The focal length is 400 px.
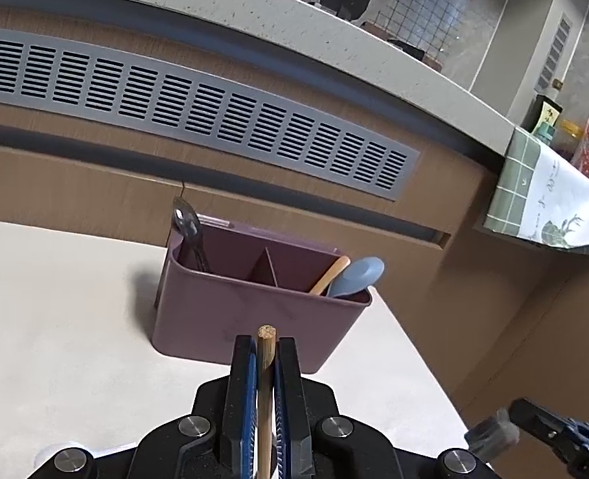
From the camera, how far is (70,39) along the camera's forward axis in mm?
315

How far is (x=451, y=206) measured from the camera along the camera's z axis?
1.989 feet

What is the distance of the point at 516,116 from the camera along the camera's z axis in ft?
3.41

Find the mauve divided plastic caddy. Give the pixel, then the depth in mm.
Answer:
(253, 307), 326 mm

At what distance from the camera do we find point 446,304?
0.74 meters

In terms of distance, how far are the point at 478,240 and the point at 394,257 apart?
0.620 feet

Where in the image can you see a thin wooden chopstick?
[263,427]

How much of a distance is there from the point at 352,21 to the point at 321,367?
0.89 m

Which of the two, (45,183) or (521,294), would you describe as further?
(521,294)

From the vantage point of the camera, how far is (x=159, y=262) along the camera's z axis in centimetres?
44.9

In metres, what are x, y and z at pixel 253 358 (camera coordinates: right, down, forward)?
(-0.011, 0.032, 0.104)

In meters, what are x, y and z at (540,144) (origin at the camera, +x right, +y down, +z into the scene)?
(0.418, -0.159, 0.569)

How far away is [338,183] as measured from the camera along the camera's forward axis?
1.680 feet

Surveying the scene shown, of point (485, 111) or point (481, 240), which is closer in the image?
point (485, 111)

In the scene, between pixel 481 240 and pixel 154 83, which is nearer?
pixel 154 83

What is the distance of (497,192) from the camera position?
56.6 cm

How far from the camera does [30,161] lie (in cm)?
36.2

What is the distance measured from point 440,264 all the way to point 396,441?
38.2cm

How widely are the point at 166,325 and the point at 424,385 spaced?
320 millimetres
